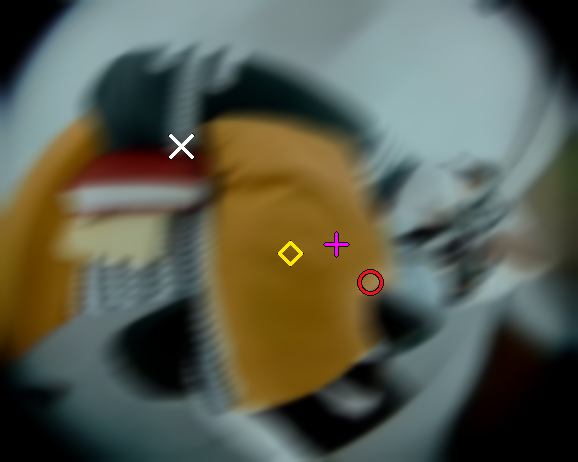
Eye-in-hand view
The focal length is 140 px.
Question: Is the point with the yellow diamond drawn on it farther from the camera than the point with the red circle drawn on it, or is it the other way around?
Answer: point with the red circle drawn on it

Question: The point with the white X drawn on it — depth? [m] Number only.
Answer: 0.230

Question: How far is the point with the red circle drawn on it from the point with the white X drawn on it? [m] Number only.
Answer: 0.459

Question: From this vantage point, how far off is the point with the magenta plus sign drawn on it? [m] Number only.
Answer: 0.183

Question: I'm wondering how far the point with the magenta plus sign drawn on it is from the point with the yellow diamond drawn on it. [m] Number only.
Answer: 0.068

